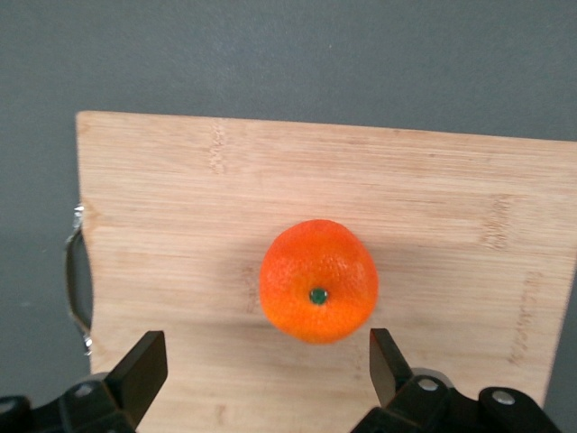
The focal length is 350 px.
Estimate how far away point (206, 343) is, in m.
0.247
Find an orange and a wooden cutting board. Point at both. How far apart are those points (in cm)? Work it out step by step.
Orange: pixel (319, 277), depth ~ 17.8 cm
Wooden cutting board: pixel (463, 218), depth ~ 22.3 cm
Offset across the image ~ 10.1 cm
Depth offset = 22.3 - 17.8 = 4.5 cm
Straight-line distance = sqrt(offset across the image**2 + depth offset**2) = sqrt(10.1**2 + 4.5**2) = 11.1 cm
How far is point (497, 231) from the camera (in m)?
0.224
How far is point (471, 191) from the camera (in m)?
0.220
